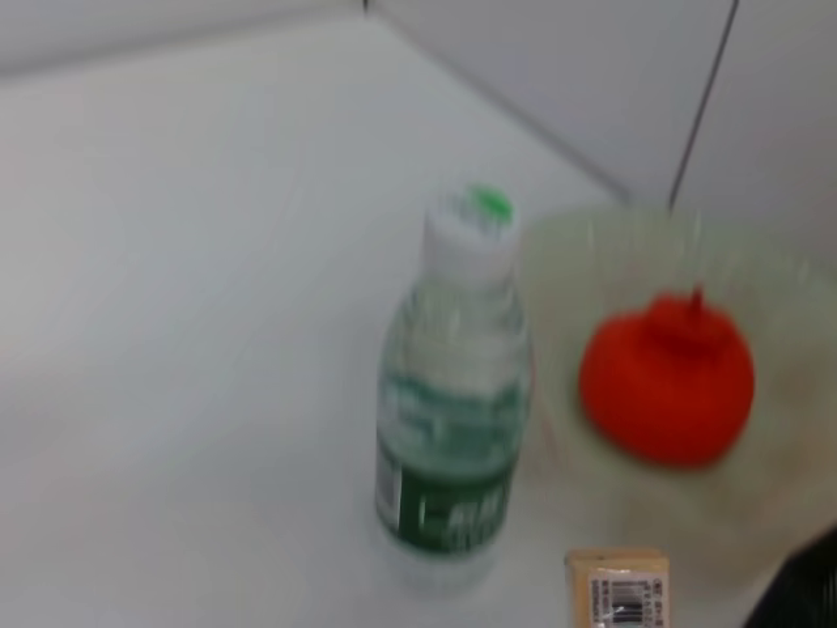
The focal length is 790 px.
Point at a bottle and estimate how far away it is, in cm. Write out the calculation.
Pixel: (454, 380)
Opposite edges: (379, 383), (530, 390)
Size in pixels = √((530 − 379)² + (390 − 383)²) = 151 px
True size ≈ 5.6 cm
Depth = focal length × true size ÷ size in pixels = 790 × 5.6 ÷ 151 = 29.3 cm
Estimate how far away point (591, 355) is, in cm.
41.2
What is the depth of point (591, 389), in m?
0.407
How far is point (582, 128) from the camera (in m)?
0.598
